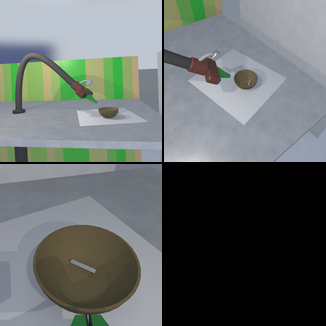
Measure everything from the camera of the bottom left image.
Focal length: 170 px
the bowl forward distance from tips along the tool axis (centimetres):
10.6
the driver bit forward distance from tips along the tool axis (centimetres):
11.7
the driver bit vertical displacement from fingertip boresight, wrist camera (centimetres):
up: 0.1
